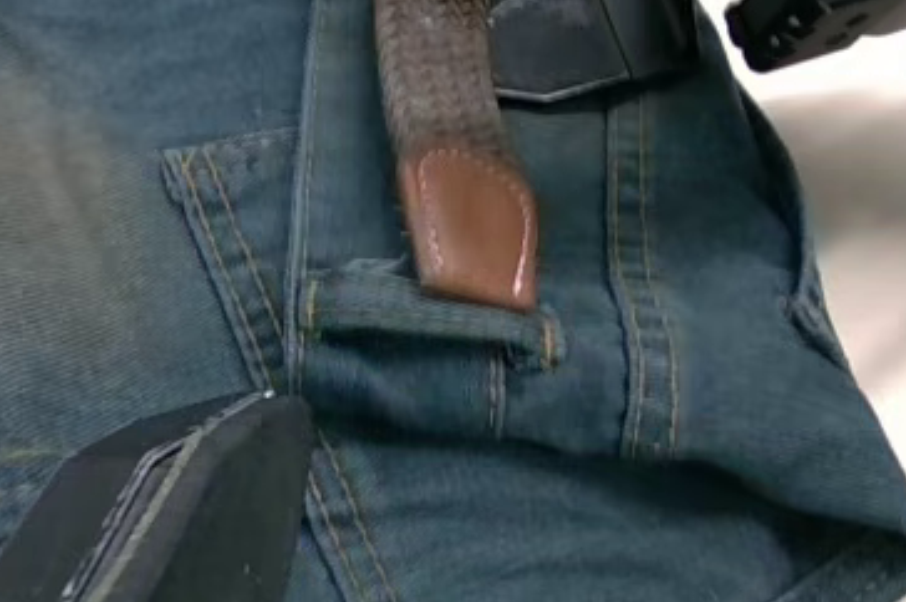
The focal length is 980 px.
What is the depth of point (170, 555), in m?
0.065
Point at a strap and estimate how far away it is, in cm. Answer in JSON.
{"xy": [461, 182], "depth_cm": 21.8}
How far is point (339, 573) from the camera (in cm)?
18.3
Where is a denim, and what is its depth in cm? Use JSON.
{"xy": [90, 200], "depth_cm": 21.6}
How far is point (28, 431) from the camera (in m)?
0.187
